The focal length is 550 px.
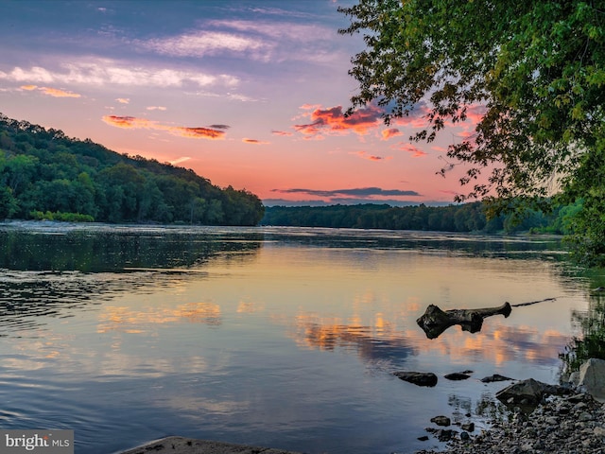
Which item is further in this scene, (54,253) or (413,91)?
(54,253)

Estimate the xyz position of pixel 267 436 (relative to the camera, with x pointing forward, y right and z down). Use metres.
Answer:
(11.91, -0.75, 4.55)

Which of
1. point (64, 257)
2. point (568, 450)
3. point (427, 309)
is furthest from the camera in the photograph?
point (64, 257)

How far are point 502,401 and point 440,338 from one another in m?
9.18

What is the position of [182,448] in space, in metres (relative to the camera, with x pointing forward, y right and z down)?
(10.38, -2.26, 4.20)

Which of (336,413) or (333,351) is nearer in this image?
(336,413)

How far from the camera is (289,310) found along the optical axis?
29.4m

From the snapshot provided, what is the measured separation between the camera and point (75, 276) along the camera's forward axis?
40.2m

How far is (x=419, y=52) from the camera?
1589 centimetres

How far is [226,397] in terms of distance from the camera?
14.3 metres

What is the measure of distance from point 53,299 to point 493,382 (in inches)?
898

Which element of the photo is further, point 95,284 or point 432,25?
point 95,284

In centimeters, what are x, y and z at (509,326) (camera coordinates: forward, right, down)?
(2666, 1004, 485)

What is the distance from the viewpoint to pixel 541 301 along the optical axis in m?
35.8

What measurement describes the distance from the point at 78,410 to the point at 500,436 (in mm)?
9472

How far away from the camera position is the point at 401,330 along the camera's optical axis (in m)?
24.9

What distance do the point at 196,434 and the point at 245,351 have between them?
7.79 metres

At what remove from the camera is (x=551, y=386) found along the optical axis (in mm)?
15102

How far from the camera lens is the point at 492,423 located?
12539 mm

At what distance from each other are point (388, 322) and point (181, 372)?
43.2 ft

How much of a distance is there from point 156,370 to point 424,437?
8.58 metres

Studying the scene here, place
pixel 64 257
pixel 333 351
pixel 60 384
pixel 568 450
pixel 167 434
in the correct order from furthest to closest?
pixel 64 257, pixel 333 351, pixel 60 384, pixel 167 434, pixel 568 450

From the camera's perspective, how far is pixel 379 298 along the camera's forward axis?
3550 centimetres
